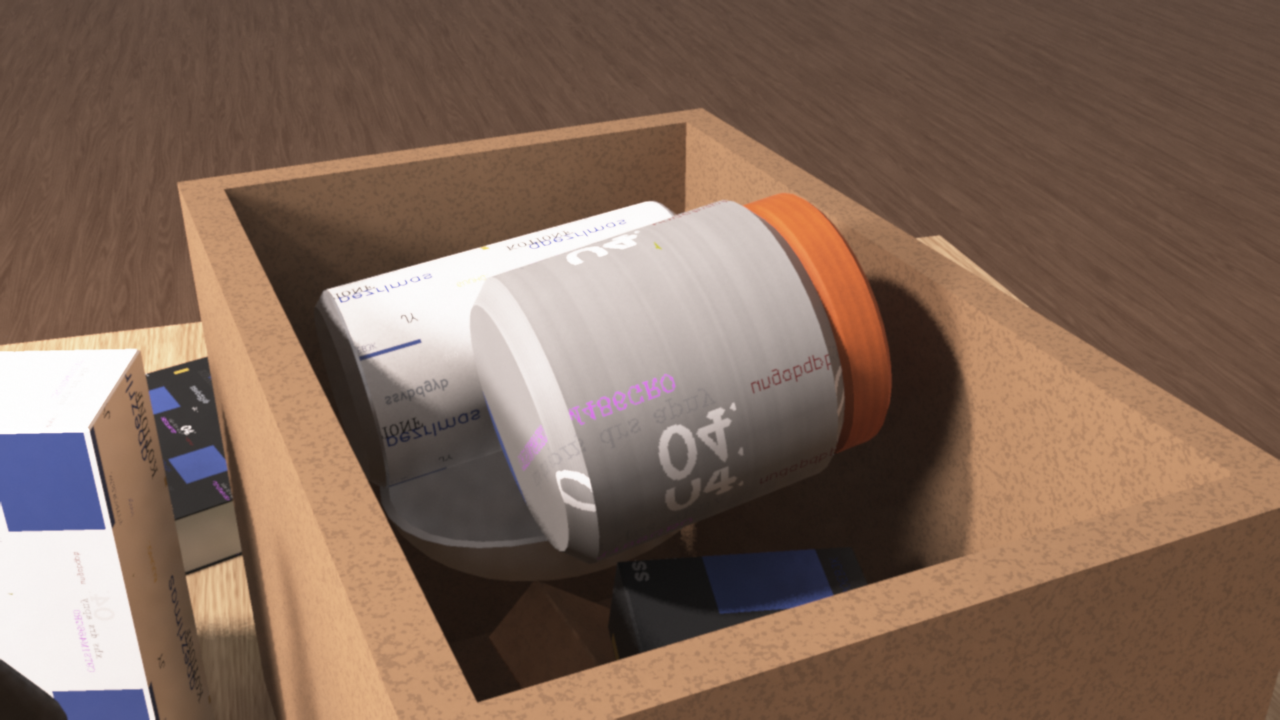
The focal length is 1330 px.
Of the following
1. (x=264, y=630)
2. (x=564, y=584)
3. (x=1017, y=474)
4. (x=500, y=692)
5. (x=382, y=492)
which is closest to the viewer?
(x=1017, y=474)

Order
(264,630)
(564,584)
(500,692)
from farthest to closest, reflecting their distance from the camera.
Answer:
(564,584)
(500,692)
(264,630)

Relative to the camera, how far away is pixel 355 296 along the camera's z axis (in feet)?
1.349

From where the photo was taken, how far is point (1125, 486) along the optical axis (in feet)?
1.065

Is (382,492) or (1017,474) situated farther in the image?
(382,492)

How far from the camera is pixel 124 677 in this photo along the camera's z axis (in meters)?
0.444

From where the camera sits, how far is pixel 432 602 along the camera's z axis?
560 millimetres

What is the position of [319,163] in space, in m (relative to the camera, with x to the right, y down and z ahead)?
(-0.113, -0.069, 0.471)

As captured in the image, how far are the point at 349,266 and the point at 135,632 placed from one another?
0.144 m

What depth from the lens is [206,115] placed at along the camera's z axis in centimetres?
331.6

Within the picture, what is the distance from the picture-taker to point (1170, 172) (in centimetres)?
293.2

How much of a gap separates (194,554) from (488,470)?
0.682 feet

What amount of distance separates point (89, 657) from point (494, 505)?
5.60 inches

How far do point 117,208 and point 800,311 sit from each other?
2.683m

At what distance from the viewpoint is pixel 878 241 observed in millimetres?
407

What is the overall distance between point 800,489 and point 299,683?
188 mm

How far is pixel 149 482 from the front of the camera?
45.2cm

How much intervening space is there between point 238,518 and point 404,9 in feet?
13.194

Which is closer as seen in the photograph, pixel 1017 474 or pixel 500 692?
pixel 1017 474

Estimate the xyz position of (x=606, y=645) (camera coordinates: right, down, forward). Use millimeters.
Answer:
(-10, 88, 410)

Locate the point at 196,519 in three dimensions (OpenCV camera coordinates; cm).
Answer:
(-20.4, 7.3, 61.5)

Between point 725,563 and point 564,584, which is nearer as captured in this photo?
point 725,563

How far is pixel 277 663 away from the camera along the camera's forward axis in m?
0.466
